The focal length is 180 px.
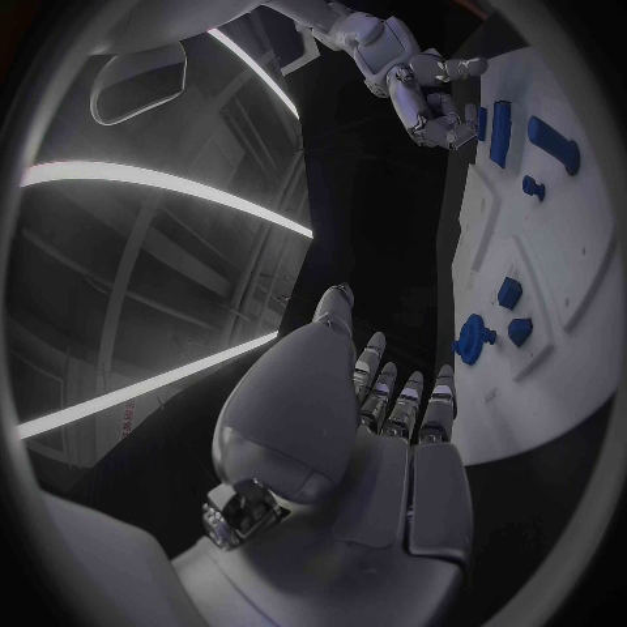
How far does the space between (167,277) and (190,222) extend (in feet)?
1.929

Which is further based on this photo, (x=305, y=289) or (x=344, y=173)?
(x=305, y=289)

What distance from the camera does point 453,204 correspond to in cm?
35.9

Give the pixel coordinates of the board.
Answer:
(575,260)

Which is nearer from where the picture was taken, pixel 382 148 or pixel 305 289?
pixel 382 148

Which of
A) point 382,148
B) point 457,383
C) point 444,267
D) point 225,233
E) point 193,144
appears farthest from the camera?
point 225,233

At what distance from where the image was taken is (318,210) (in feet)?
5.465

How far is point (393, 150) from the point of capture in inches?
35.41

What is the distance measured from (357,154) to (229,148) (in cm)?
190.3

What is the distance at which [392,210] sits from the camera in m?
1.196

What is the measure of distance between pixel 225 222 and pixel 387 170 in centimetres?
205.4

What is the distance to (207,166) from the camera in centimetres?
171.0

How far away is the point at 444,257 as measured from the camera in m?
0.430

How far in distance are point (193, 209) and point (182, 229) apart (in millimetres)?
238

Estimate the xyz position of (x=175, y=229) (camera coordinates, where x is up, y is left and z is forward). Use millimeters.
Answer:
(782, 1620, 1564)

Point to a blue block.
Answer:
[499,132]

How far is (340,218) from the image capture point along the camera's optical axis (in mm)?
1559

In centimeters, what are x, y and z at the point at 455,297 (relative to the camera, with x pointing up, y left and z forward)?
(2.8, -29.4, 30.1)

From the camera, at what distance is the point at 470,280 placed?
229mm

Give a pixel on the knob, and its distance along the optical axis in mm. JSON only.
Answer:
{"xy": [470, 340], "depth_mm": 189}
